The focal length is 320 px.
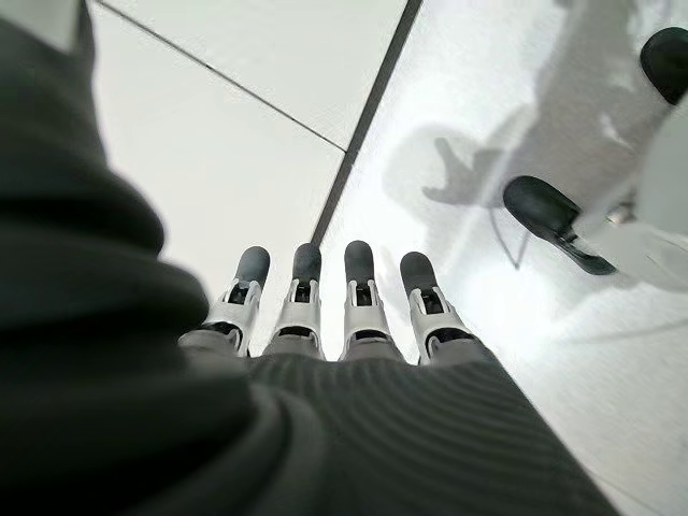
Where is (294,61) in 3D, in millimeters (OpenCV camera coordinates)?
(-23, -214, 340)

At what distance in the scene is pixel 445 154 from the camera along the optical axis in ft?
1.70

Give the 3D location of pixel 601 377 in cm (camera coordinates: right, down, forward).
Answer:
(40.2, 16.4, 44.0)

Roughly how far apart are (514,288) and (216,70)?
19.36 inches

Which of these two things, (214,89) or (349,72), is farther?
(349,72)

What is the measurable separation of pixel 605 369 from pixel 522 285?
0.15 metres

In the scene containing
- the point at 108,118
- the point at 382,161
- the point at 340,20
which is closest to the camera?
the point at 108,118

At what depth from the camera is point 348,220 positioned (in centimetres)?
58.2

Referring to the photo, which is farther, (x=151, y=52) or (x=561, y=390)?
(x=561, y=390)

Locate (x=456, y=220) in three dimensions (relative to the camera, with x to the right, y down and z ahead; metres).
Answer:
(0.229, -0.065, 0.516)

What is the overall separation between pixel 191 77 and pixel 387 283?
1.382ft

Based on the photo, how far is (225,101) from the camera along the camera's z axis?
0.990 ft

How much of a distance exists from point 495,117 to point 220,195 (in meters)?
0.43

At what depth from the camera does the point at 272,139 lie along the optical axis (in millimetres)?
367

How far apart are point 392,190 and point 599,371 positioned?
401 mm

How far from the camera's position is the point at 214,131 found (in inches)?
12.09

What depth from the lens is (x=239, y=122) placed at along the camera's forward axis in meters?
0.32

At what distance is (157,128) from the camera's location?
26.6cm

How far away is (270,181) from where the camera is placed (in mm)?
395

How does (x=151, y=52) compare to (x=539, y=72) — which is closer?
(x=151, y=52)

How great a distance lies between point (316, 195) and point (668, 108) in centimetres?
47.8

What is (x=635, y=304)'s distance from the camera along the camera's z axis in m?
0.42

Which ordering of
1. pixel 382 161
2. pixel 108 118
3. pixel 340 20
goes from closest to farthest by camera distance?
pixel 108 118
pixel 340 20
pixel 382 161
